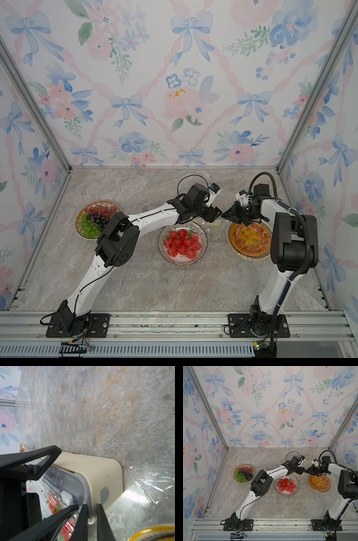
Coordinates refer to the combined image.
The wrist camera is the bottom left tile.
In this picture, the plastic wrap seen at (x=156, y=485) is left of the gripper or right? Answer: Right!
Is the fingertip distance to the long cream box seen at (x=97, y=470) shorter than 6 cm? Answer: Yes
